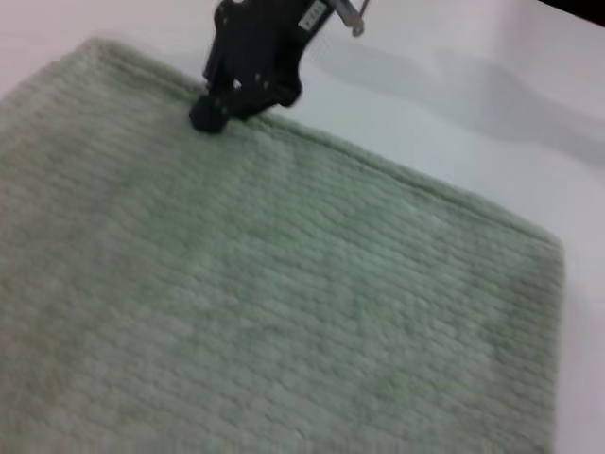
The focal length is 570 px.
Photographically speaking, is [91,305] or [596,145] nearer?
[91,305]

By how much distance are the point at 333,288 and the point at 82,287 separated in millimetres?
133

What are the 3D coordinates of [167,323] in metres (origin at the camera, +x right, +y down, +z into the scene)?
(-0.064, 0.048, 0.290)

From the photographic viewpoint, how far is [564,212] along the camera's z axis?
0.426m

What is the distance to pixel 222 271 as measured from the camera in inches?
12.49

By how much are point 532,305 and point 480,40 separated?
326 millimetres

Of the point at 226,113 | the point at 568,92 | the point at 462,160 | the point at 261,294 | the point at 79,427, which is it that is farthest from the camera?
the point at 568,92

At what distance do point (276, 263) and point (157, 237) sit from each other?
6.8 cm

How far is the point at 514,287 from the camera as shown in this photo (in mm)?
359

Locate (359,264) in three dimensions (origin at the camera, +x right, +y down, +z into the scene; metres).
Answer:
(0.038, 0.021, 0.343)

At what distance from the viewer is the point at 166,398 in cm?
26.6

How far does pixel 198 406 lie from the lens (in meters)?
0.267

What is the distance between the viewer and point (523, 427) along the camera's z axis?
0.301m

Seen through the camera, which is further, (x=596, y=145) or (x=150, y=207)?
(x=596, y=145)

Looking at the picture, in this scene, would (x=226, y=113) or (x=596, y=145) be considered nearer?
(x=226, y=113)

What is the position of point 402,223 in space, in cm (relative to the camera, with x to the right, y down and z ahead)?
(6.8, -0.4, 37.1)

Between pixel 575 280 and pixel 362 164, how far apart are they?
0.523ft

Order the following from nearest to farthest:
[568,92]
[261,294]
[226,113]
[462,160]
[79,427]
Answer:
[79,427]
[261,294]
[226,113]
[462,160]
[568,92]

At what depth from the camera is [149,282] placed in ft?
0.993

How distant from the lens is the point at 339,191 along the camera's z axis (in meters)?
0.376

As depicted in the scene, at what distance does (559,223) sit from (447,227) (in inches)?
3.81

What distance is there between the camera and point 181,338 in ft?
0.942

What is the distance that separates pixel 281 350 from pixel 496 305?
0.139 meters
